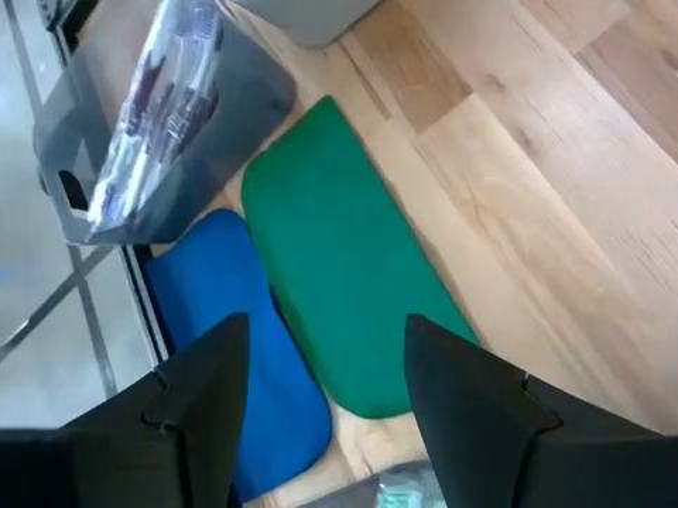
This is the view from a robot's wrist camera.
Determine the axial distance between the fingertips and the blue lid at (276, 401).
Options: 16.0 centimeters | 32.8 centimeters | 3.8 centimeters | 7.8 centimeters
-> 16.0 centimeters
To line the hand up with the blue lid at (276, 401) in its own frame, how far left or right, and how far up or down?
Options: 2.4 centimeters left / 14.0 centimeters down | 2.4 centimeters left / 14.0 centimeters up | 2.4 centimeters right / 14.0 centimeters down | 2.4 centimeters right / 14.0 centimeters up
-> 2.4 centimeters left / 14.0 centimeters down
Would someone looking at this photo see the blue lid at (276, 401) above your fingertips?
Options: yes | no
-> no
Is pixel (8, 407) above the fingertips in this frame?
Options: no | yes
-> no
